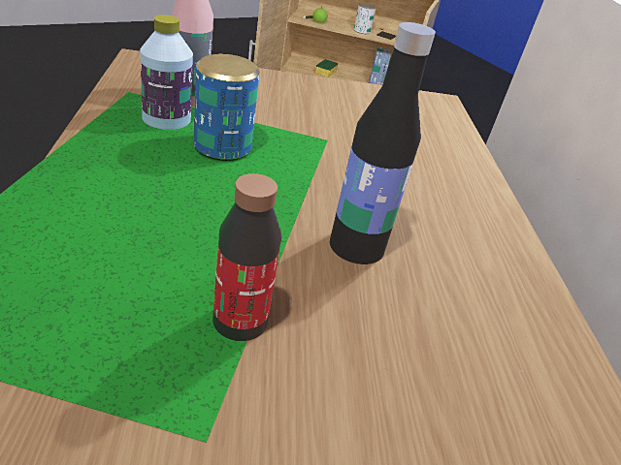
Does the bottle at <246, 260> or the can at <225, 106> sit farther from the camera? -> can
Could you check if the surface at <389, 146> is closer to the camera than 30cm? -> no
Roughly how far is the surface at <237, 88> from the surface at <389, 146> in the actual scene? Report lengths in cm. Digits only. -> 22.5
Guess how far the surface at <590, 246> is from the lens. Report lengths in cm. Digits only. -> 70.5
how far between the bottle at <246, 260> and the can at <225, 106>
Report lengths in cm. Digits only. -> 28.6
Report the point-to-point distance between the surface at <168, 115> and the surface at <219, 317>. Report lengths in cm. Digits only. -> 35.6
